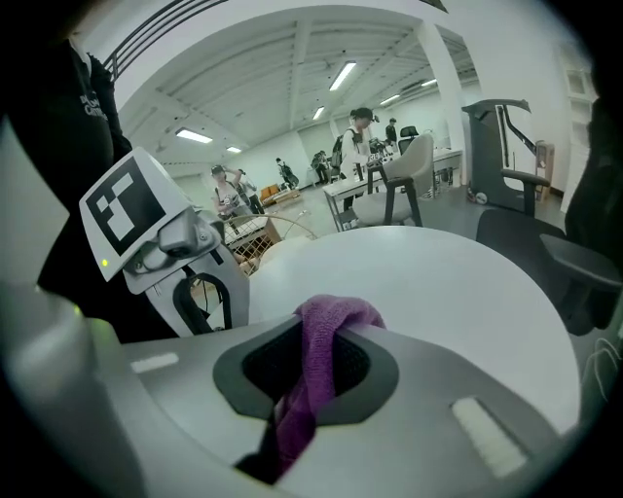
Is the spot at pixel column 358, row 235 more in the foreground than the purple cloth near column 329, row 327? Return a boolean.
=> False
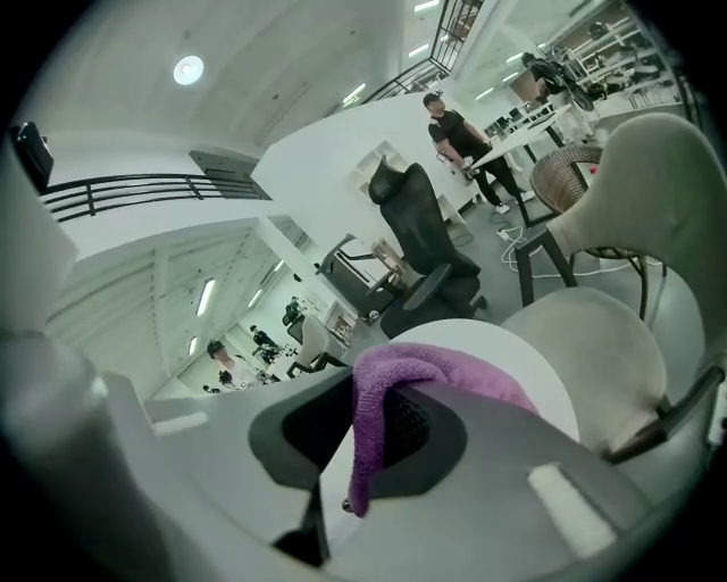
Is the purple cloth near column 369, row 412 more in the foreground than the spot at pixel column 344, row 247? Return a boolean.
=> True
